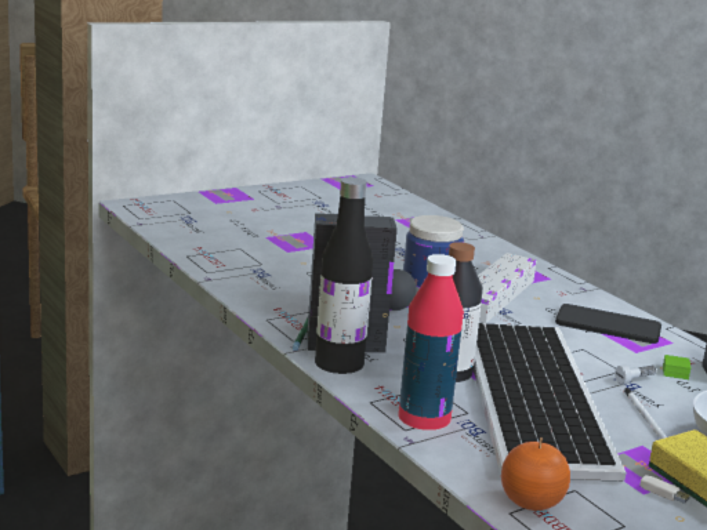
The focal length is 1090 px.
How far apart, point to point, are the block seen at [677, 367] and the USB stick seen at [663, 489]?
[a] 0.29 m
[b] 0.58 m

[a]

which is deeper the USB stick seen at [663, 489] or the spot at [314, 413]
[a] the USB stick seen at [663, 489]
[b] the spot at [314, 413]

[b]

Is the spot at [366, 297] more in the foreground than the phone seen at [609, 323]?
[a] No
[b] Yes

[b]

